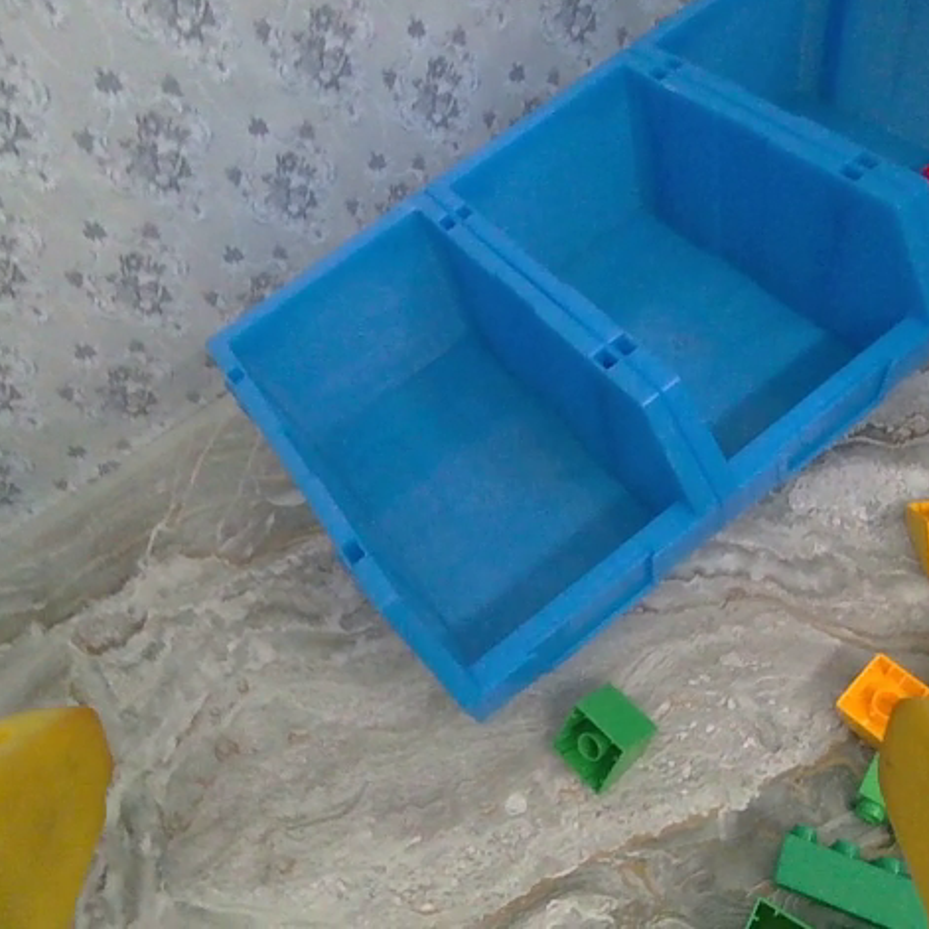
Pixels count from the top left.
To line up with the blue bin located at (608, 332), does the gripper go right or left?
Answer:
right
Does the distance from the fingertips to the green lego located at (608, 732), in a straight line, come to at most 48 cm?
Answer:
yep
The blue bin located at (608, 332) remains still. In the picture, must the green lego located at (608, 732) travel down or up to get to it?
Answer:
up
